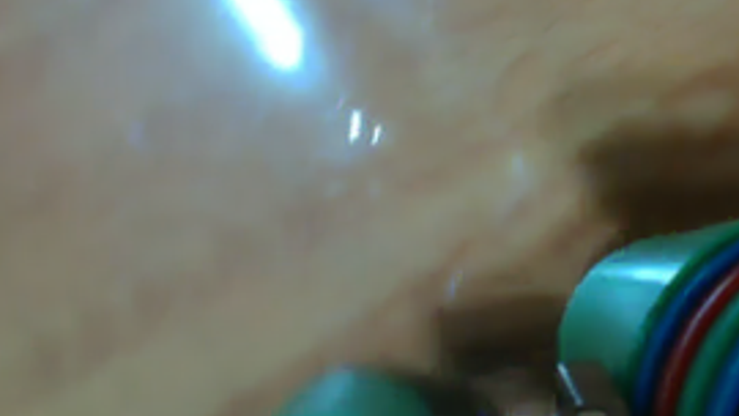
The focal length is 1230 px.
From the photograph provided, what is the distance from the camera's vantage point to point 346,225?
37.7 cm

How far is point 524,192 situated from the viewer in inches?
14.71

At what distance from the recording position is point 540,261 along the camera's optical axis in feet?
1.234

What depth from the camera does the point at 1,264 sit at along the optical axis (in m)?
0.383

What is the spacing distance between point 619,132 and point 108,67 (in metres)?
0.155

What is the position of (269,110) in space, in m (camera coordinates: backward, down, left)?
(-0.373, -0.029, 0.030)

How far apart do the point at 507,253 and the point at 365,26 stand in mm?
81

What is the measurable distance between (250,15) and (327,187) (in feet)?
0.187

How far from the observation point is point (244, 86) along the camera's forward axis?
37.2 centimetres

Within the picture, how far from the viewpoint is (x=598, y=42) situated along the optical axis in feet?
1.202

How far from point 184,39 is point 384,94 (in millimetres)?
62

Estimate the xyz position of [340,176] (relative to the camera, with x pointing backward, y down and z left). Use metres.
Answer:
(-0.375, -0.010, 0.009)

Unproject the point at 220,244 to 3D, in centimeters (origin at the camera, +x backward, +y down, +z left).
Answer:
(-37.9, 1.1, 4.5)

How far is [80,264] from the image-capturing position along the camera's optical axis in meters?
0.382

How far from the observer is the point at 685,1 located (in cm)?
36.4

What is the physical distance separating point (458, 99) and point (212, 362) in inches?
4.32

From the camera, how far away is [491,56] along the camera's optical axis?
36.8 centimetres
